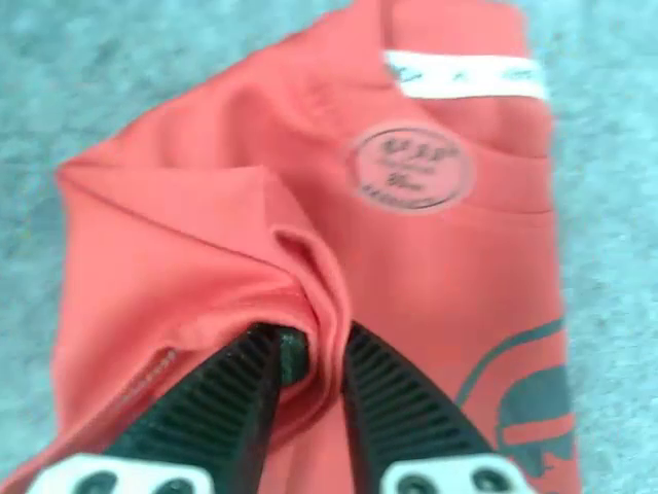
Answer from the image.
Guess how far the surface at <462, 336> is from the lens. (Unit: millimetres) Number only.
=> 149
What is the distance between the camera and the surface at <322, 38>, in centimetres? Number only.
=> 11.7
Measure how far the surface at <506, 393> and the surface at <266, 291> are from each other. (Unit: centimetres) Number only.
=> 9.0
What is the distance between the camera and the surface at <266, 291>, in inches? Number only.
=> 5.0
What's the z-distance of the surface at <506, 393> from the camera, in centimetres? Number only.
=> 15.7
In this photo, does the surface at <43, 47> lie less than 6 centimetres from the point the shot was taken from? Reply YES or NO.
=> NO
